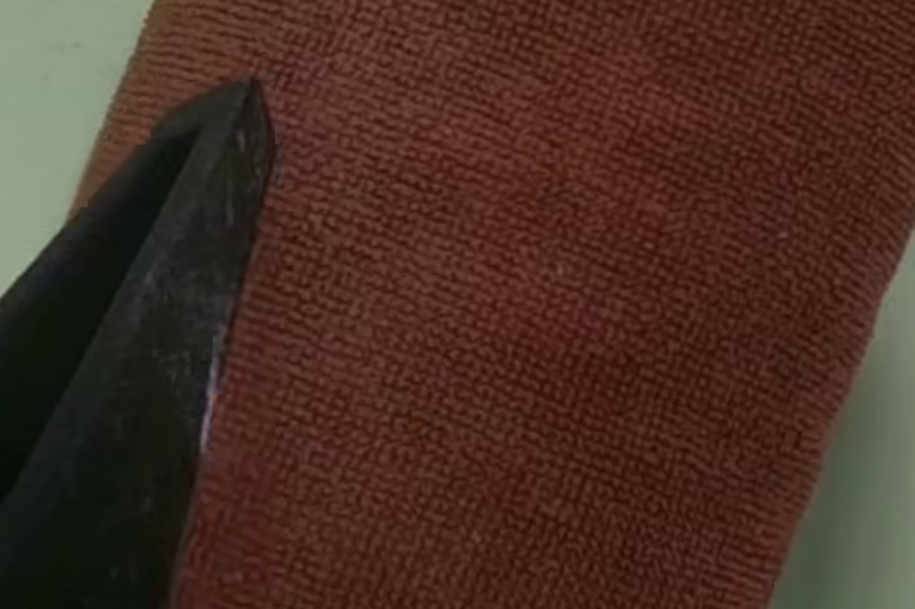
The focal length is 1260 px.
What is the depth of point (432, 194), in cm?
12.8
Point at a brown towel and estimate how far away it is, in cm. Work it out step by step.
Location: (611, 6)
Edge pixels: (109, 111), (847, 388)
Apparent span = √((847 − 109)² + (388 − 111)²) = 788 px
True span ≈ 8.7 cm
Depth = focal length × true span ÷ apparent span = 1260 × 8.7 ÷ 788 = 13.9 cm
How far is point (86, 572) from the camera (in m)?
0.076
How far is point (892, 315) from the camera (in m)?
0.179
